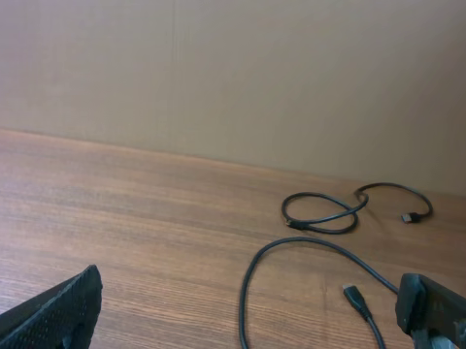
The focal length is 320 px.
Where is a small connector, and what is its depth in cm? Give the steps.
Pixel: (355, 299)
Edges: (346, 285), (369, 318)
Apparent span = √((369 − 346)² + (318 − 285)²) = 40 px
Real span ≈ 4.1 cm
Depth = focal length × real span / apparent span = 320 × 4.1 / 40 = 32.8 cm
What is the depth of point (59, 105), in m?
0.63
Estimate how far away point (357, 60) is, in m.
0.54
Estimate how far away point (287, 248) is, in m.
0.41
